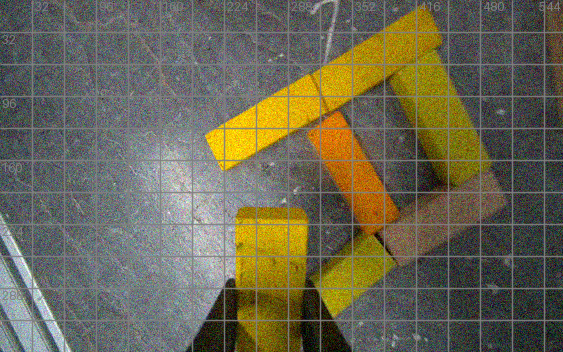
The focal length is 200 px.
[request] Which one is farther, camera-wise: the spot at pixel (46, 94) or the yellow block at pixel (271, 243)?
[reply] the spot at pixel (46, 94)
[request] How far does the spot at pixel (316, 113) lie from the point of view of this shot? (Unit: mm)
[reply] about 147mm
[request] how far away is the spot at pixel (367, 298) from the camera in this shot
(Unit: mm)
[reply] about 166mm
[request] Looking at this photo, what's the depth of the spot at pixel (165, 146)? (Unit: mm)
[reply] about 166mm
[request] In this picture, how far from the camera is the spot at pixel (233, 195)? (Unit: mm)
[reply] about 166mm
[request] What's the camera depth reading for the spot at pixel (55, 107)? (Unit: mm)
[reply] about 167mm
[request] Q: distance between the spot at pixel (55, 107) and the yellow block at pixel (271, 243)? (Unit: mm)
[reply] about 220mm
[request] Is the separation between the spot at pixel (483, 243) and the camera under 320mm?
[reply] yes
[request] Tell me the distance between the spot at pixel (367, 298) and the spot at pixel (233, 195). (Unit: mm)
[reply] about 139mm
